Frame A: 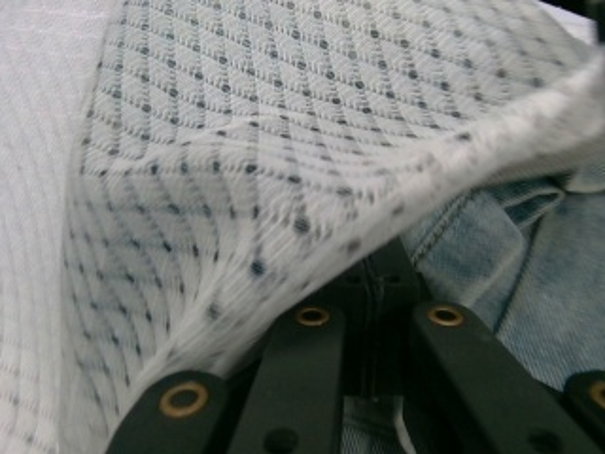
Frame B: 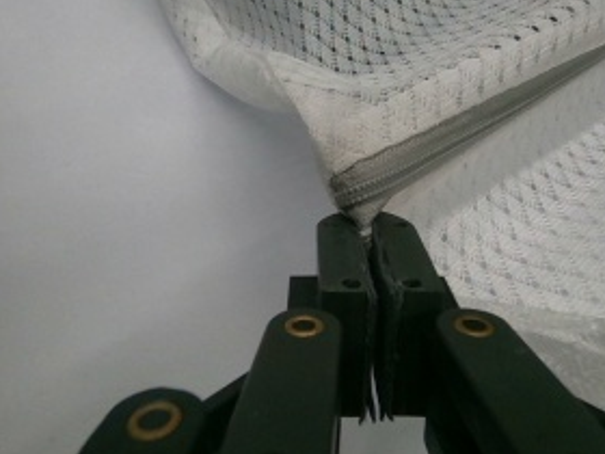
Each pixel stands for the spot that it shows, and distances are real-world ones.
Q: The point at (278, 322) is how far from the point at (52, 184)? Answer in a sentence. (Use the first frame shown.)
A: Going straight from the point at (52, 184) to the point at (278, 322) covers 153 mm.
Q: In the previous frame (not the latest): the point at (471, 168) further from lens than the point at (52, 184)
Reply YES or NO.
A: NO
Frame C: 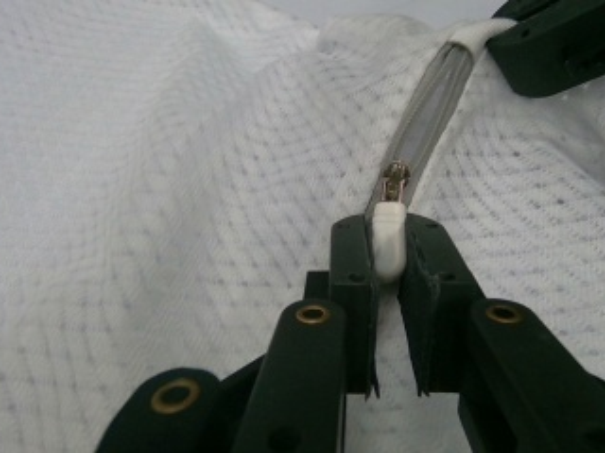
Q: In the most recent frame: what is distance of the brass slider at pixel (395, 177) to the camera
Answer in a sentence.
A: The brass slider at pixel (395, 177) has a depth from the camera of 108 mm.
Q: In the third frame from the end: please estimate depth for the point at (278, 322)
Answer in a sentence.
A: Along the camera's viewing axis, the point at (278, 322) is 71 mm out.
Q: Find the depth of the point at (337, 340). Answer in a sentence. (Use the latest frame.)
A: The picture puts the point at (337, 340) at a depth of 65 mm.
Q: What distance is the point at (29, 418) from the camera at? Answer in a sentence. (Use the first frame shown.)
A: Looking through the camera, the point at (29, 418) is about 121 mm away.
